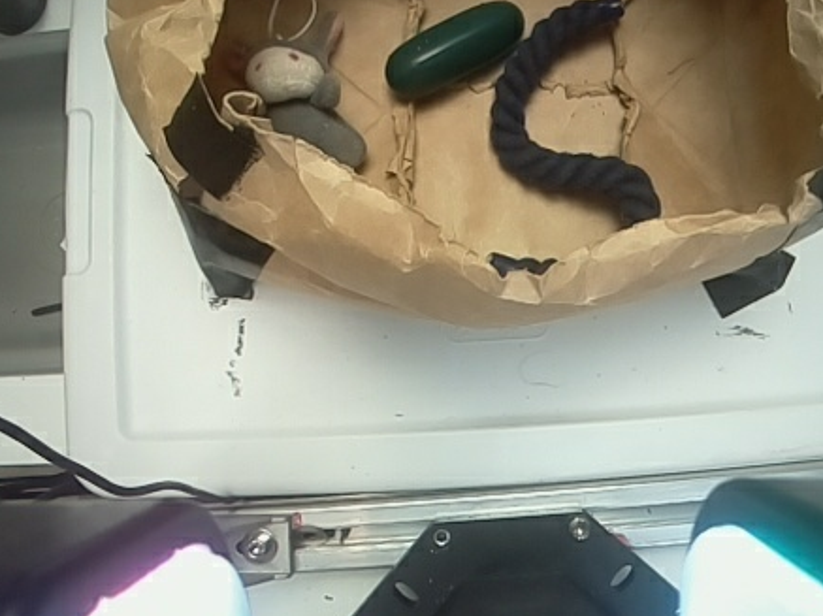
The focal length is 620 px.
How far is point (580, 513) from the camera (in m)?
0.267
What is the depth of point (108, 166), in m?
0.293
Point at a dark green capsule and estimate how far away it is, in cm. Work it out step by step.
Location: (479, 36)
Edges: (388, 82), (521, 15)
Size in pixels = sqrt((521 - 388)^2 + (82 - 15)^2) = 149 px
Actual size: about 6.9 cm
Depth = focal length * actual size / size in pixels = 620 * 6.9 / 149 = 28.7 cm
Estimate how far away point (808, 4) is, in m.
0.194
